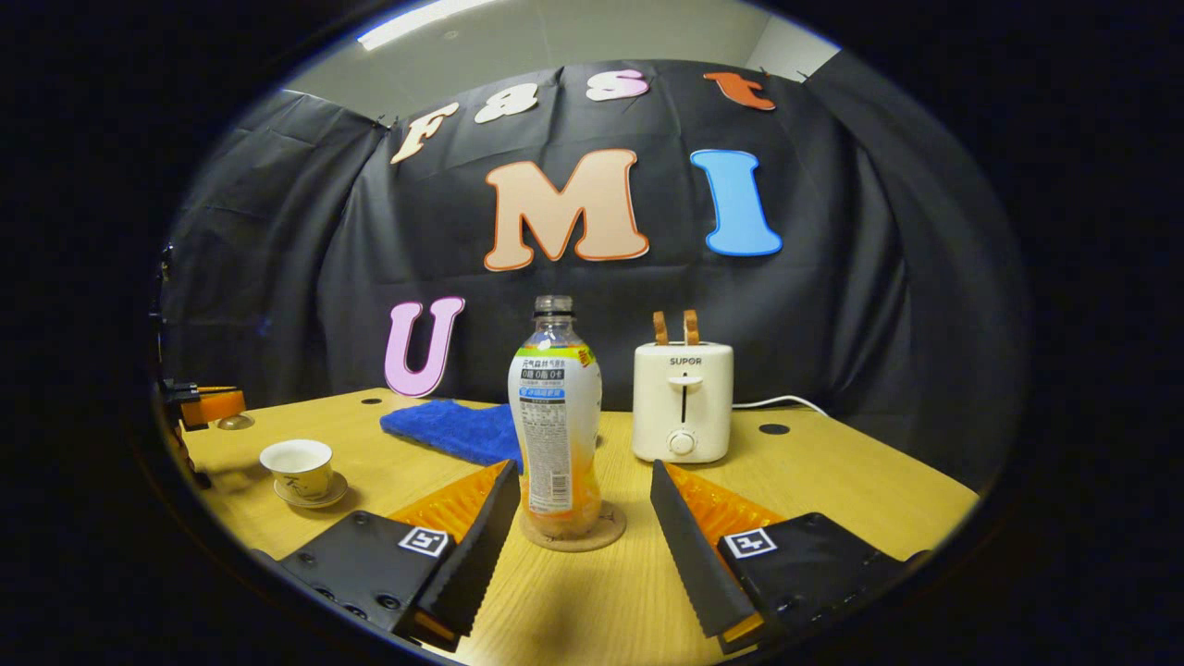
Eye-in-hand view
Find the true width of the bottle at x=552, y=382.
approx. 56 millimeters
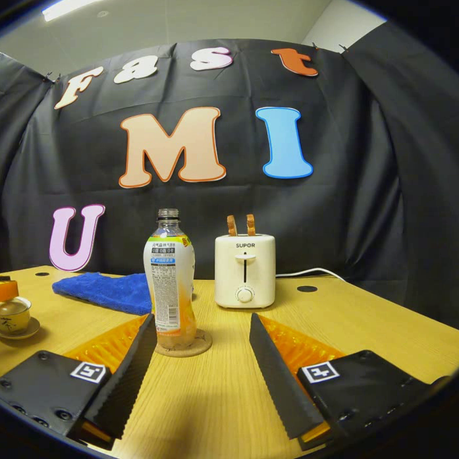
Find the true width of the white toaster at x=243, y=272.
approx. 123 millimeters
